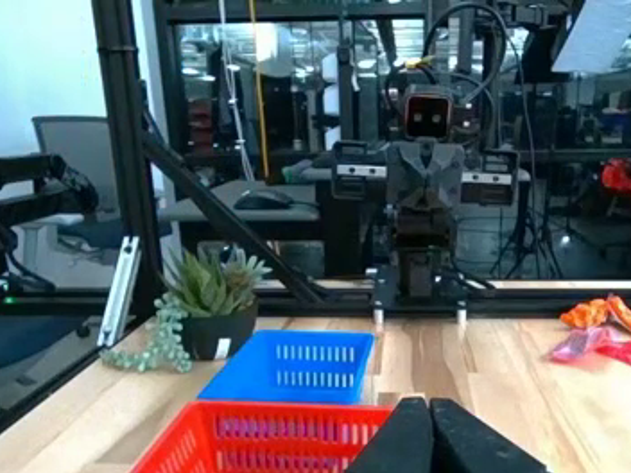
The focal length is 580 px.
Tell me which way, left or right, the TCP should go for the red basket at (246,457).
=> left
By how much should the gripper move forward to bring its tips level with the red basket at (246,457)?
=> 26.3 centimetres
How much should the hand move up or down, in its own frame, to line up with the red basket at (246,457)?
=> down 18.2 centimetres
